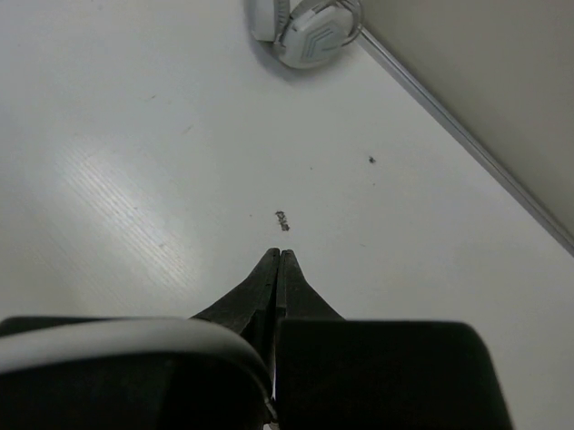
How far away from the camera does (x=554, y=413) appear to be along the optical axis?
0.482 metres

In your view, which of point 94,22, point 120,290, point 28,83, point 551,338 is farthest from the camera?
point 551,338

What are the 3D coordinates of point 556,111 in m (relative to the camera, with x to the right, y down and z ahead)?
(0.374, -0.144, 0.481)

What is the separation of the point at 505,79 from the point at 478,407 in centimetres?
59.9

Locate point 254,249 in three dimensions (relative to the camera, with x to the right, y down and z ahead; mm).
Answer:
(-40, 44, 449)

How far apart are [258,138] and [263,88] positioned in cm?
8.1

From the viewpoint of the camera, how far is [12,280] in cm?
38.2

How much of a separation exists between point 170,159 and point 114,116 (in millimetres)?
89

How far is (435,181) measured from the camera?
539 mm

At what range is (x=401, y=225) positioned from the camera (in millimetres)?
505

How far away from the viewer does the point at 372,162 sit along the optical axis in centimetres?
52.2

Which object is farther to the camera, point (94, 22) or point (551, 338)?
point (551, 338)

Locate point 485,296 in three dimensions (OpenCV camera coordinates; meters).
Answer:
(0.286, 0.117, 0.506)

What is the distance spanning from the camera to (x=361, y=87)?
0.554 m

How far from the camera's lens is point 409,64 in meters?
0.600

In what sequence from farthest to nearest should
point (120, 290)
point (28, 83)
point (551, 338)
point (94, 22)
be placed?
point (551, 338), point (94, 22), point (28, 83), point (120, 290)

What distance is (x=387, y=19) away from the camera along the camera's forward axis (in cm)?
57.5

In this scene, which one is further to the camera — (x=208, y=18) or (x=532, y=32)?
(x=208, y=18)

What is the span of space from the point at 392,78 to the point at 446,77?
0.284 ft

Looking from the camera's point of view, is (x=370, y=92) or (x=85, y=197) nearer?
(x=85, y=197)

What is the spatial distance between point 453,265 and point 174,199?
39.5cm

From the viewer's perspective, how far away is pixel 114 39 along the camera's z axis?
48.1cm

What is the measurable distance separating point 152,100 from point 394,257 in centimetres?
38.9
